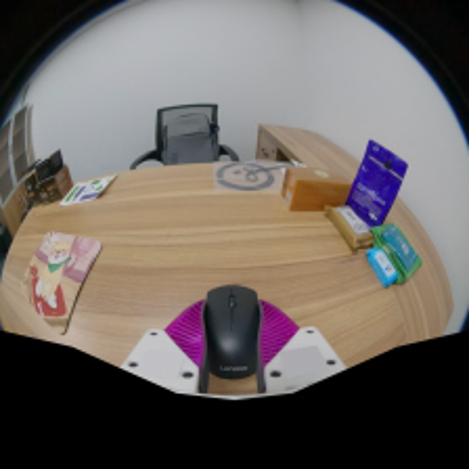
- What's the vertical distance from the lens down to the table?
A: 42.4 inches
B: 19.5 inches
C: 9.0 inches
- C
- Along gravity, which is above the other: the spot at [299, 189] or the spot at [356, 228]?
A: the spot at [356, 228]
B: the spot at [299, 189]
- B
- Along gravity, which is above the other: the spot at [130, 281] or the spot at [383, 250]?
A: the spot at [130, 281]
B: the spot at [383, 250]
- B
